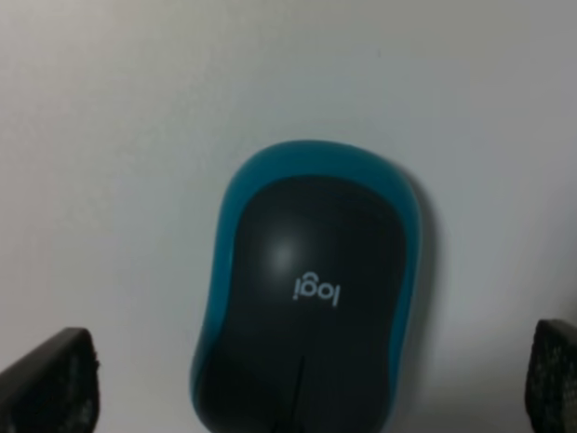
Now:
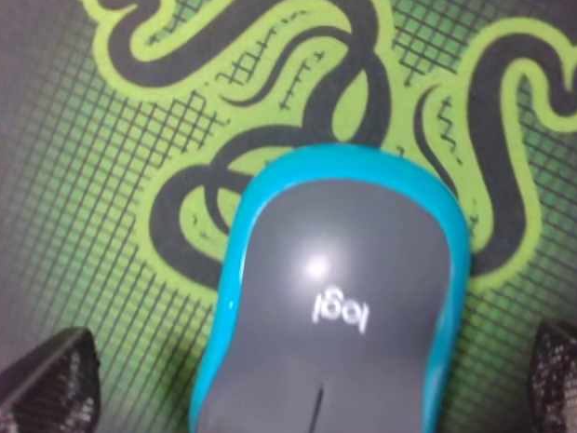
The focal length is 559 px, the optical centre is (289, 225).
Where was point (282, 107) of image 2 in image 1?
out of view
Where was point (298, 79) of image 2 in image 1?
out of view
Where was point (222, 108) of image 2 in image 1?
out of view
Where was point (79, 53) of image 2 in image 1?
out of view
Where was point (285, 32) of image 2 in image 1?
out of view
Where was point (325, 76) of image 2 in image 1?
out of view
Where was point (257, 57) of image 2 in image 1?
out of view
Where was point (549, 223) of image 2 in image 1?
out of view
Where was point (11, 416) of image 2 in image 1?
on the gripper
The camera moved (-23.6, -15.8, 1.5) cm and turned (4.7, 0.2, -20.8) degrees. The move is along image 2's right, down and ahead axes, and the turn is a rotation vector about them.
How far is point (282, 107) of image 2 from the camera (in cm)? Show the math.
In image 1: out of view, so can't triangulate
Depth by eye: about 14.2 cm
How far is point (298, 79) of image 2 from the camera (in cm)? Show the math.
In image 1: out of view, so can't triangulate
Depth by eye: about 14.1 cm
